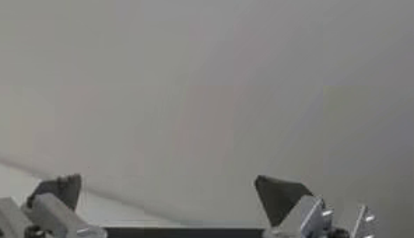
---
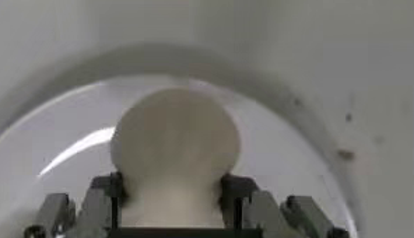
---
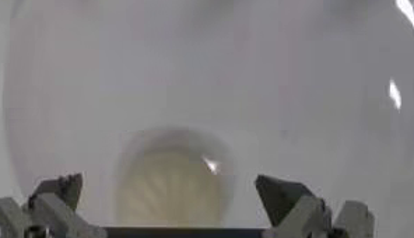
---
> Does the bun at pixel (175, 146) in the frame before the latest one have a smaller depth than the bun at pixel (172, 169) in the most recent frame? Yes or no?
Yes
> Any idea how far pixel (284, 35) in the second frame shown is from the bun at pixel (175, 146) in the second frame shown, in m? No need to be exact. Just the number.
0.17
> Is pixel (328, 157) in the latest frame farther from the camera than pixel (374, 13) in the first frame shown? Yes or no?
No
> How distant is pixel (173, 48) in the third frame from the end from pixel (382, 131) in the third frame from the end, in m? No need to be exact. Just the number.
0.30
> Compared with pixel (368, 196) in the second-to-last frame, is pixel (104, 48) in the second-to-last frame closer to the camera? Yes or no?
Yes
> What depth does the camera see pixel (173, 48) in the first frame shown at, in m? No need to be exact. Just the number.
0.57
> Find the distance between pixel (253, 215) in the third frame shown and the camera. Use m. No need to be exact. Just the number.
0.38
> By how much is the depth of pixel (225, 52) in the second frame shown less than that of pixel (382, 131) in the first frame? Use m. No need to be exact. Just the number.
0.28
